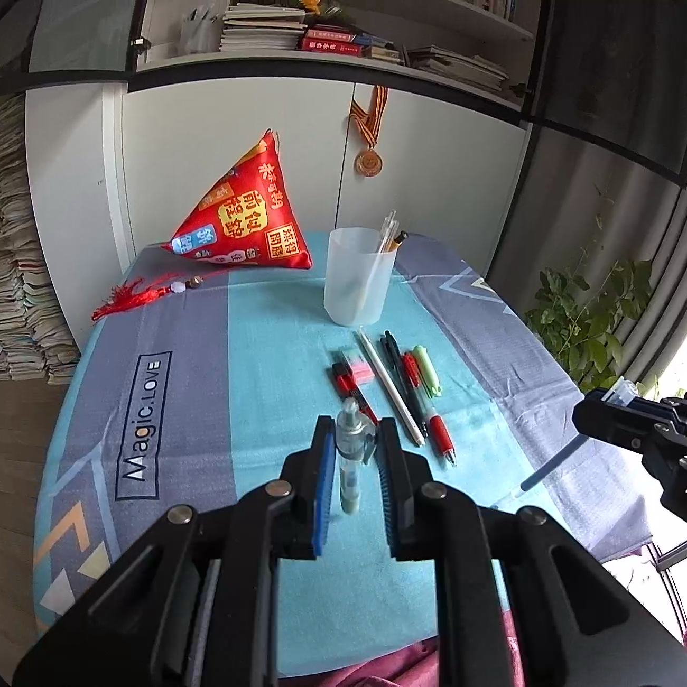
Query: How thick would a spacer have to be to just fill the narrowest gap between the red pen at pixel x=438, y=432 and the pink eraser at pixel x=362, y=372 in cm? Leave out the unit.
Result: 3.6
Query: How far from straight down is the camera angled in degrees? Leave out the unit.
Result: 49
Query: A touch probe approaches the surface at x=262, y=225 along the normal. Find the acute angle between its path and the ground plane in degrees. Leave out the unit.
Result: 15
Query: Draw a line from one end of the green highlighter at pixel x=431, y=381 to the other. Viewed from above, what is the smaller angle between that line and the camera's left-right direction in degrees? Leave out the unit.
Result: 83
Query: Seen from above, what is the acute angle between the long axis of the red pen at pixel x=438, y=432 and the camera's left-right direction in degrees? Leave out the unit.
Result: 80
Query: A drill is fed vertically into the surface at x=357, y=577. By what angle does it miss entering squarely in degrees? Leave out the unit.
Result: 0
